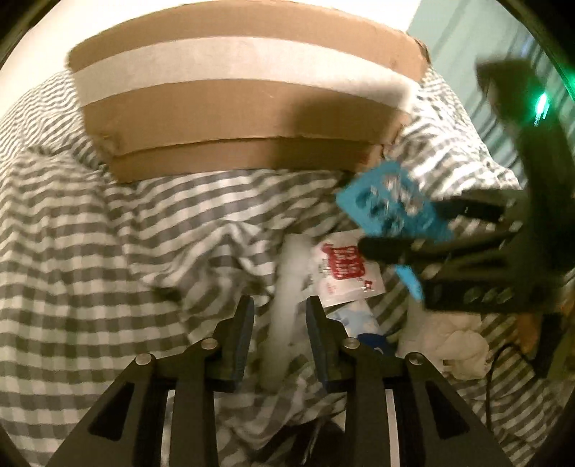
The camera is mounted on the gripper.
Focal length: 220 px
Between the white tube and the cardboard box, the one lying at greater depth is the white tube.
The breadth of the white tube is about 23 millimetres.
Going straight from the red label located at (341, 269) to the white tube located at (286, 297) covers 58 millimetres.
